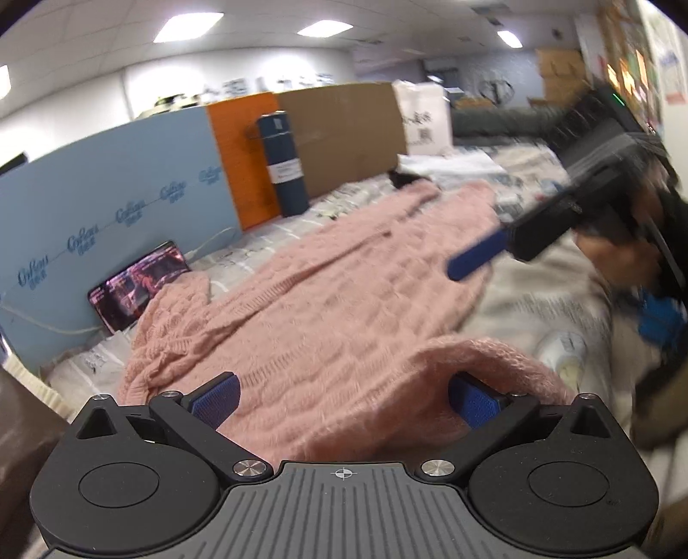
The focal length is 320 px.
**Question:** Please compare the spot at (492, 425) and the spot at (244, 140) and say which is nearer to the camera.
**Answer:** the spot at (492, 425)

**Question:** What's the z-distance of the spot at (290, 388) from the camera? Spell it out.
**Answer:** twenty centimetres

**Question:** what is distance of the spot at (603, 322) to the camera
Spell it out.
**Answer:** eighteen centimetres

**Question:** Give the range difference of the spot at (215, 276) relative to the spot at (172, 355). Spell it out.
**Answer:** eighteen centimetres

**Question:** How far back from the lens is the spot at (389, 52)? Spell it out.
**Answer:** four hundred ninety-seven centimetres

